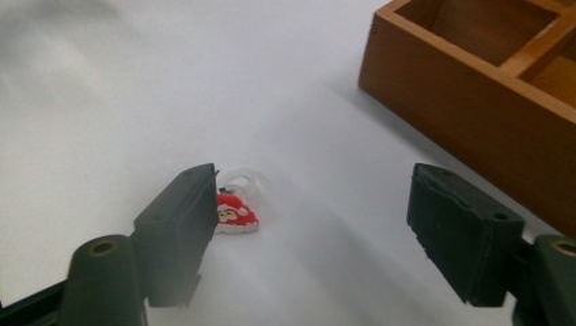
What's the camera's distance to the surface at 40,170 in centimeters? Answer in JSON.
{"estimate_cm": 17}
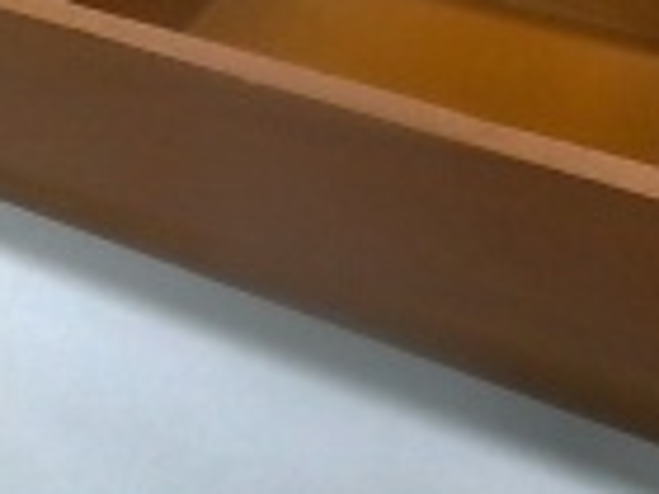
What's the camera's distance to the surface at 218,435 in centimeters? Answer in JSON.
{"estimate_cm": 18}
